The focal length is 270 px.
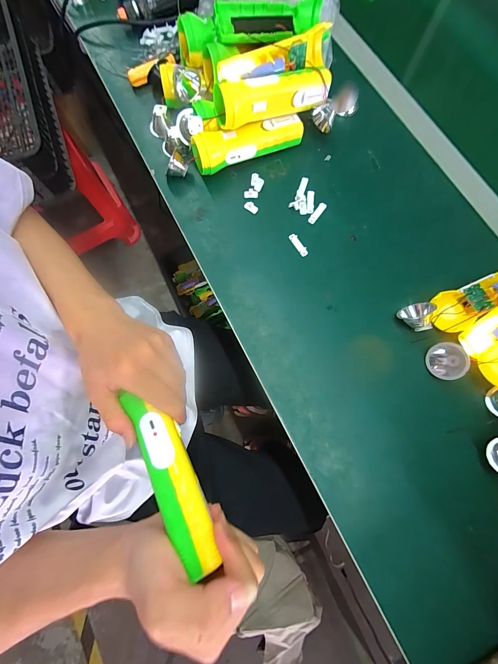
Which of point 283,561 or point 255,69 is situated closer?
point 255,69

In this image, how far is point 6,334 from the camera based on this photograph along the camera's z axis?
0.696ft

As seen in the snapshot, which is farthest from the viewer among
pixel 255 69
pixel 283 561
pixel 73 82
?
pixel 73 82

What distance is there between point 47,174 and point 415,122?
2.719ft

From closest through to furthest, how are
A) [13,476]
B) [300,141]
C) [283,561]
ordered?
[13,476]
[300,141]
[283,561]

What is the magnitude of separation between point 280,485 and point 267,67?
65.8 centimetres

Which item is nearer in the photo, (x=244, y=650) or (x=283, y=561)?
(x=283, y=561)

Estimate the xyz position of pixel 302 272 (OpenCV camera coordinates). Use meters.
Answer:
(0.076, -0.084, 0.382)

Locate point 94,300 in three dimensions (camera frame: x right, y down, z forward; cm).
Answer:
(-15.6, -3.1, 27.1)

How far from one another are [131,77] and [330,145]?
35.2 cm

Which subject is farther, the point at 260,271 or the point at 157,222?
the point at 157,222

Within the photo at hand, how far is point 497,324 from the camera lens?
1.067 ft

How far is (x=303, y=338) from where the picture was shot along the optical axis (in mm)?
359

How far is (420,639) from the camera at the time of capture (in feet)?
0.940

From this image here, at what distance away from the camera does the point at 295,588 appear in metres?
0.807

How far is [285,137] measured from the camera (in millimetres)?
399

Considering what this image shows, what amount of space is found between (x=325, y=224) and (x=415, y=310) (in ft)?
0.573

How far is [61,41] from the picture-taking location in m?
0.985

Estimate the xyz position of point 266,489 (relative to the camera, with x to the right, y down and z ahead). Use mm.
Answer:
(33, 295, 504)

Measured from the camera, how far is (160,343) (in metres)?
0.246

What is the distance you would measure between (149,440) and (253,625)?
880 mm

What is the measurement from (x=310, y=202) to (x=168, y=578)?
44.2 centimetres

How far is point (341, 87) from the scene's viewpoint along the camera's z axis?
45.6 centimetres
